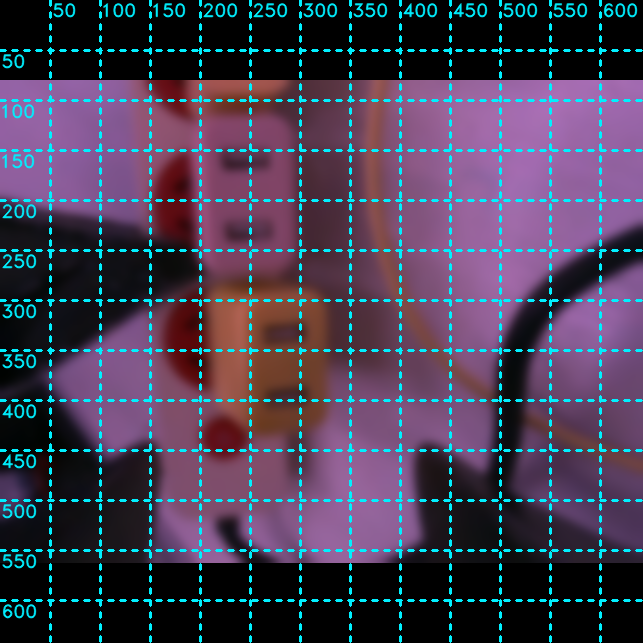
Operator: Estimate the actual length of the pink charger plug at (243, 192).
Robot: 1.6 inches
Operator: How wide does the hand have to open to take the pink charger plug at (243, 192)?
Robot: 1.0 inches
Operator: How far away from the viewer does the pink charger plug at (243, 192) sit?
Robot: 6.2 inches
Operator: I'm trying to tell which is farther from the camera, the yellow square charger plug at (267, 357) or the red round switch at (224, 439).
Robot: the red round switch
